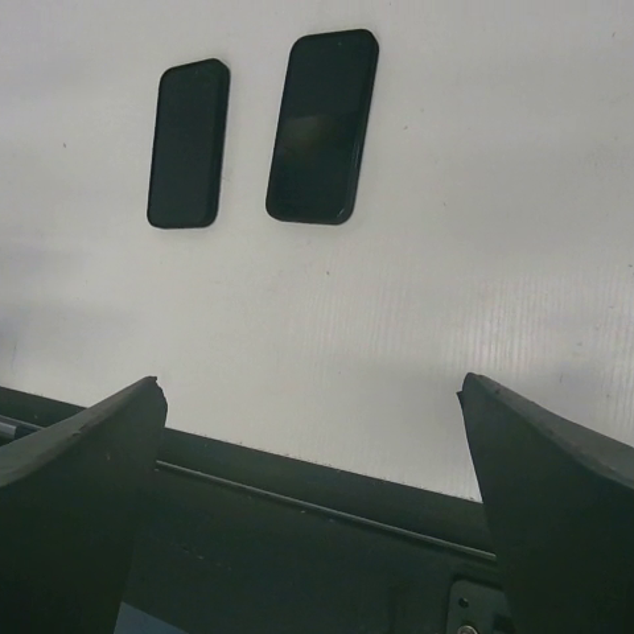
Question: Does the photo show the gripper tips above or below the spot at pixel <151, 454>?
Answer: Above.

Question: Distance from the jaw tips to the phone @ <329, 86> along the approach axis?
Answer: Approximately 31.2 cm.

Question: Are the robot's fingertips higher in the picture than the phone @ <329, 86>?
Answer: No.

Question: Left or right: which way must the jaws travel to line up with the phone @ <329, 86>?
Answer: Right.

